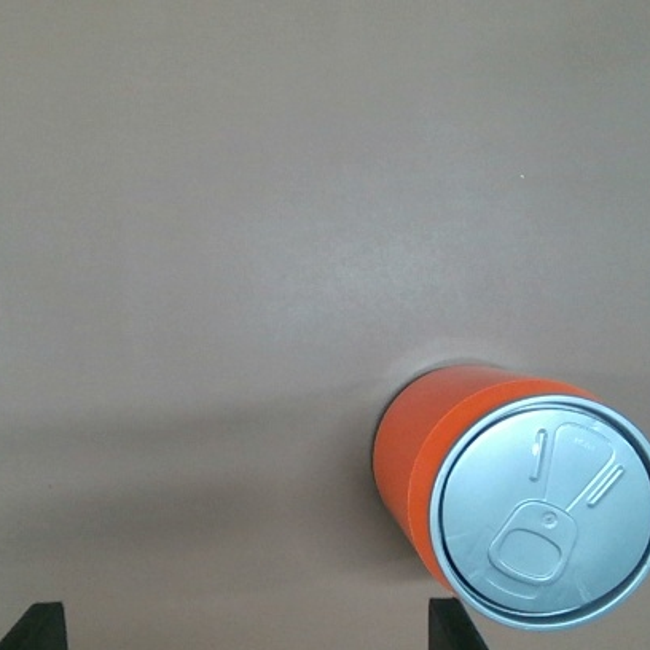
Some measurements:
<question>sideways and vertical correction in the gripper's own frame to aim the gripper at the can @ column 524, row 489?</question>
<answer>Shift 17.4 cm right and 4.1 cm down.</answer>
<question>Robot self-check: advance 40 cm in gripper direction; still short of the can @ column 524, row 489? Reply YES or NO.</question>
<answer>NO</answer>
